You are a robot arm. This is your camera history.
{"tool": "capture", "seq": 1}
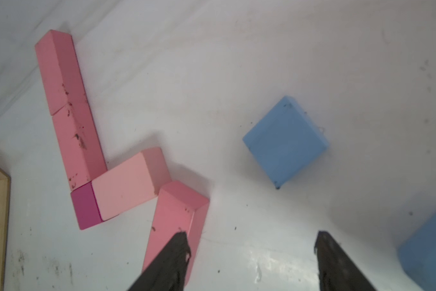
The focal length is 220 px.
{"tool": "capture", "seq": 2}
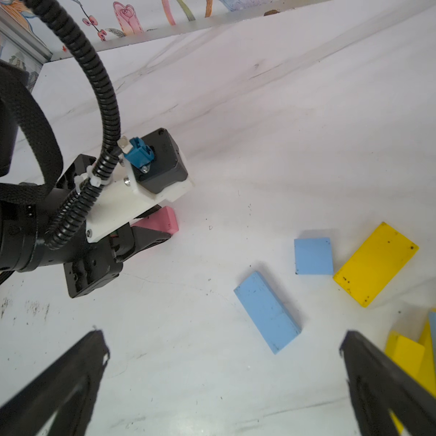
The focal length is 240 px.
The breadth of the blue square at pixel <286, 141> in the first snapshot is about 32 mm.
